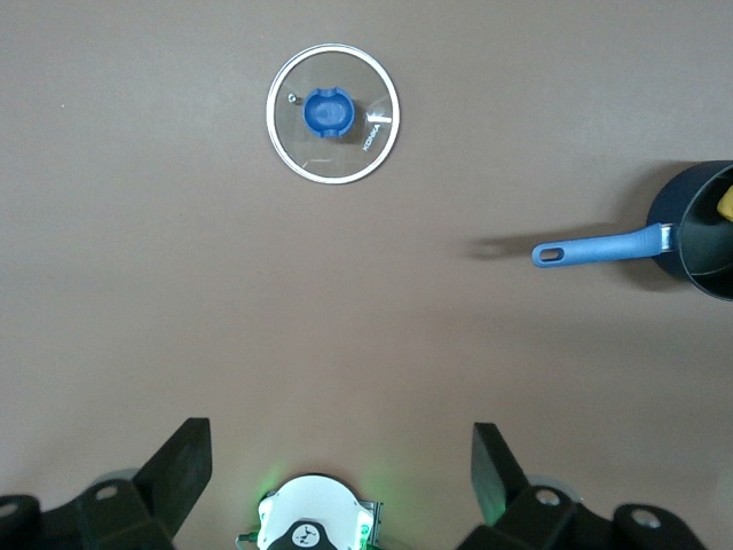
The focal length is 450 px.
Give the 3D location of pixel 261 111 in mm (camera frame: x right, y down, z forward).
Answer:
(-142, -220, 580)

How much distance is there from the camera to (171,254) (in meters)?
0.635

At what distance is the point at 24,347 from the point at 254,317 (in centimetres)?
37.1

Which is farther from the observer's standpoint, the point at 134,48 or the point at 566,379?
the point at 566,379

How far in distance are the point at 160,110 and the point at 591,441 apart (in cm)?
78.6

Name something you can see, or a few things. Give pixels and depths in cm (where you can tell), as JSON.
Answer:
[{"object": "pot", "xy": [701, 233], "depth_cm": 58.6}, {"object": "potato", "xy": [726, 204]}, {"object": "lid", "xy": [333, 115], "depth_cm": 52.8}]

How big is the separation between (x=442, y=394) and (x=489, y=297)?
0.166m

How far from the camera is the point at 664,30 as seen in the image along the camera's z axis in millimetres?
535

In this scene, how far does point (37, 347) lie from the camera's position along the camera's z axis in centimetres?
68.2

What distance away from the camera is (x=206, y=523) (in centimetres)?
75.3

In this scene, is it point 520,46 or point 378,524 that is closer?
point 520,46

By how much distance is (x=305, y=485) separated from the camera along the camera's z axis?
701 mm

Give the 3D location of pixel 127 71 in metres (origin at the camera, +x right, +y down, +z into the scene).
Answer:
(-0.316, -0.272, 0.574)

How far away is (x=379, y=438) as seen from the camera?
695 mm

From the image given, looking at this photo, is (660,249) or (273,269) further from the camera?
(273,269)

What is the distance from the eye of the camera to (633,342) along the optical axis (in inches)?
25.04

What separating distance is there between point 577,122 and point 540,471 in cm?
52.2

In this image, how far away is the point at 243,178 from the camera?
60.3 cm
